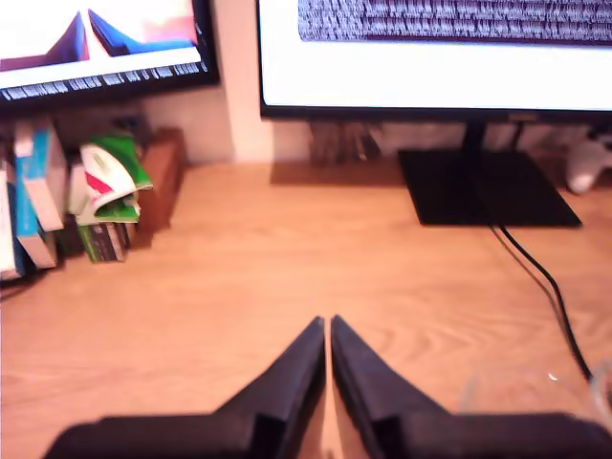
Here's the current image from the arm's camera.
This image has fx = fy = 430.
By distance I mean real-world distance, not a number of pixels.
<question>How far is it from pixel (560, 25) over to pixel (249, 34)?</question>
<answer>31 cm</answer>
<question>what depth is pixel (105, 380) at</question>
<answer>32 cm</answer>
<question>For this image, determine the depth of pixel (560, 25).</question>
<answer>41 cm</answer>
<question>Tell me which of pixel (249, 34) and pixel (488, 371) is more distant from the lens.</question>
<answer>pixel (249, 34)</answer>
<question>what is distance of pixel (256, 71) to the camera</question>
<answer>52 cm</answer>
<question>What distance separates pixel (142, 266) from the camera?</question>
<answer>42 cm</answer>
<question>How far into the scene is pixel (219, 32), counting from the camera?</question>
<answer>48 cm</answer>
